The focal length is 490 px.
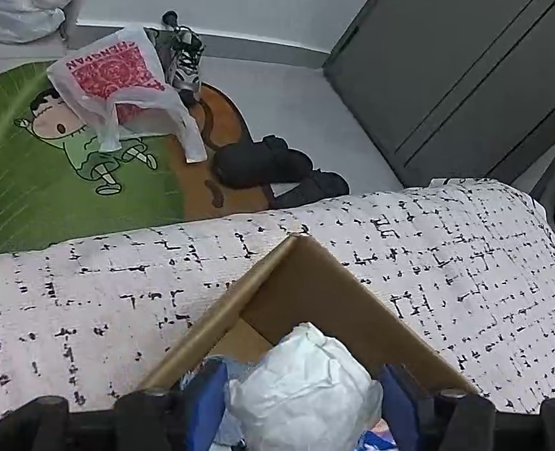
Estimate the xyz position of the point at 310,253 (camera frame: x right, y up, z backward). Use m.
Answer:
(0.019, -0.016, -0.274)

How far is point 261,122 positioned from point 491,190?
795mm

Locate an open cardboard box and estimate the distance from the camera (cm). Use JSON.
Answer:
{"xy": [311, 277], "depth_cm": 28.1}

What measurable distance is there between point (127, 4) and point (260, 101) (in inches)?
18.61

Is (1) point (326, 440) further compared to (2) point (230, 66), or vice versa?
(2) point (230, 66)

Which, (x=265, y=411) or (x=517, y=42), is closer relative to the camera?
(x=265, y=411)

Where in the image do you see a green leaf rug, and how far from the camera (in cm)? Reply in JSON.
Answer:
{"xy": [4, 172], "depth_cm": 80.9}

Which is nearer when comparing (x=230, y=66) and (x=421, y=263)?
(x=421, y=263)

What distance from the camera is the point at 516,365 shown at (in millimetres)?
428

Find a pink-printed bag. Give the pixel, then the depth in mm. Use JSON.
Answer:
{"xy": [121, 80], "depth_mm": 976}

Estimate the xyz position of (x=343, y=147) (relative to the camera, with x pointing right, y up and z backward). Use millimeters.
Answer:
(197, 235, -1441)

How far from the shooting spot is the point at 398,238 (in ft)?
1.50

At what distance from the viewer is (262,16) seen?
1363 millimetres

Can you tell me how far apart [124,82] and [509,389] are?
92.2 centimetres

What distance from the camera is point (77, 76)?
3.118ft

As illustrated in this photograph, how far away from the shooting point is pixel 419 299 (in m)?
0.43

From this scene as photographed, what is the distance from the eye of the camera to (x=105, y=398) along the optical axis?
0.25 metres

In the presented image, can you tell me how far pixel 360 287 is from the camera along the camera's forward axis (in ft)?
0.88

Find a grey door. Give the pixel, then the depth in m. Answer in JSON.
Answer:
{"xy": [495, 14], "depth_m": 1.164}

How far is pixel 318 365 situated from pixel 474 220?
481 millimetres

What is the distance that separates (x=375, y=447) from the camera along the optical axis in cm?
25.6
